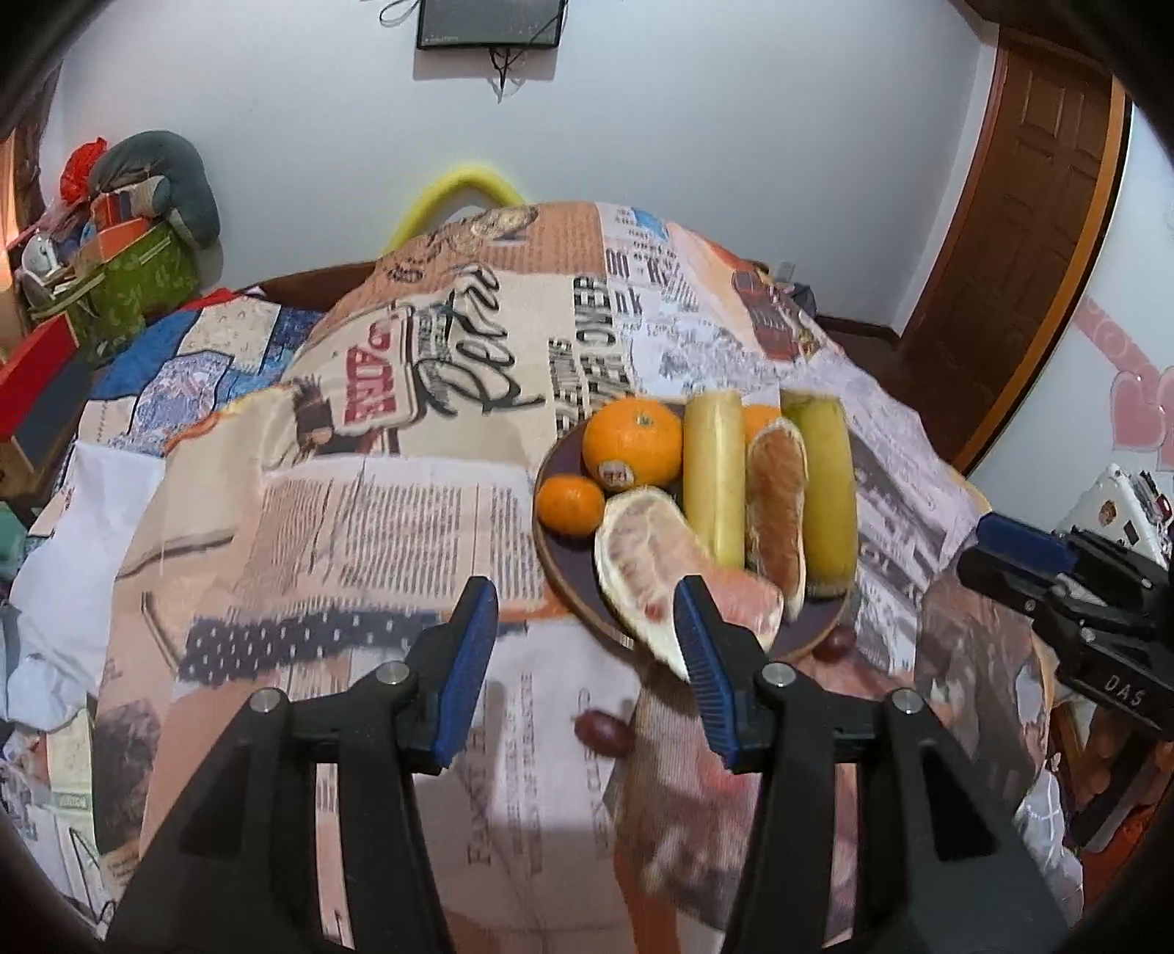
1. So how far away from us is the newsprint-patterned cloth in this picture? (in cm)
roughly 22.0 centimetres
2. So how far away from us is the small mandarin in this picture? (in cm)
roughly 21.7 centimetres
3. So how far away from us is the dark round plate in this picture? (in cm)
roughly 21.0 centimetres
4. How wide does the hand have to open to take the small mandarin? (in cm)
roughly 3.4 centimetres
